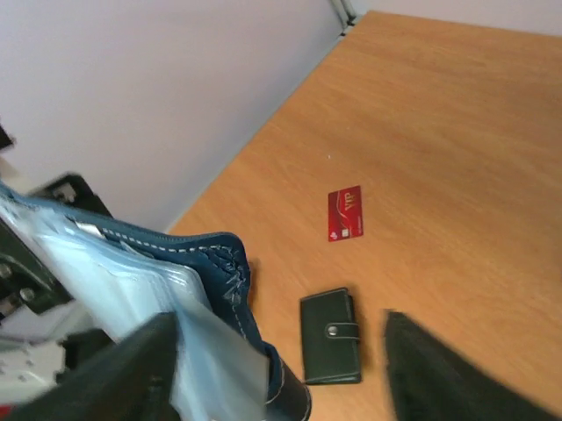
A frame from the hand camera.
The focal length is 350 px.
Q1. Tell me how wide the red card seen at 344,202 is.
A. 9.8 cm
B. 2.6 cm
C. 19.1 cm
D. 5.1 cm
A1. D.

